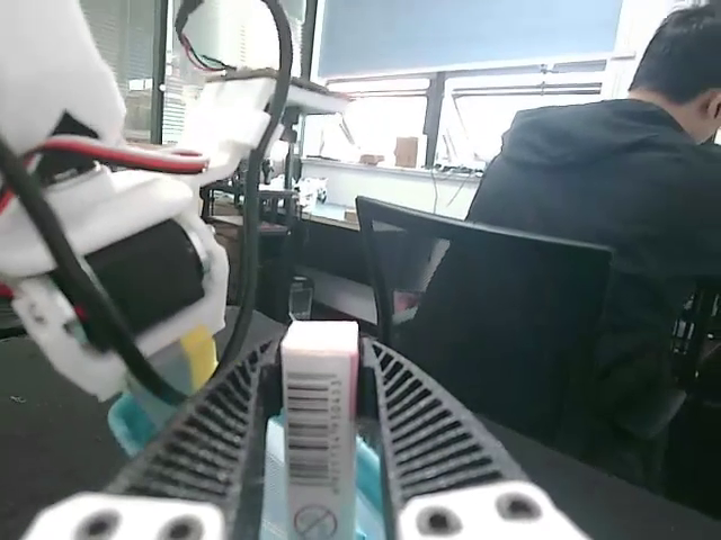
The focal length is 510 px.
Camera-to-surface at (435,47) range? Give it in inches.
98.6 inches
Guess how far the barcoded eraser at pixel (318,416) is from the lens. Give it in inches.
4.8 inches
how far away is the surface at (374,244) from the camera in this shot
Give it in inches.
32.1 inches
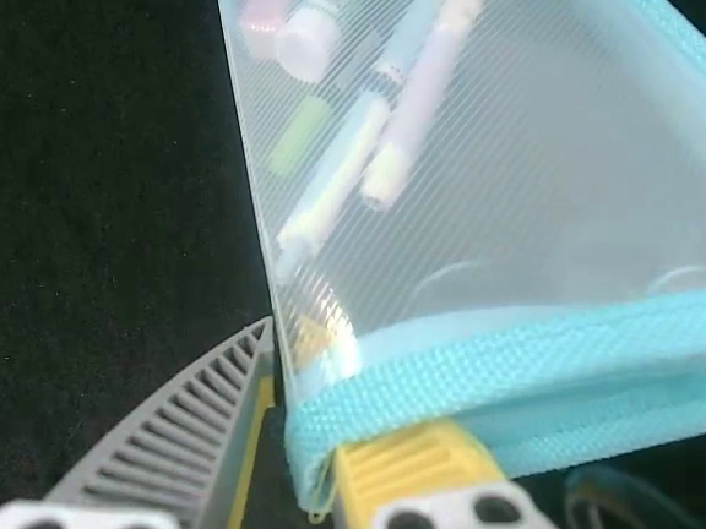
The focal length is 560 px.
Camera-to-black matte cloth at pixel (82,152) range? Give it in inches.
9.2 inches
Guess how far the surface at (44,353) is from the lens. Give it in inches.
9.6 inches
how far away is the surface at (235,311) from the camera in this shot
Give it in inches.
9.5 inches
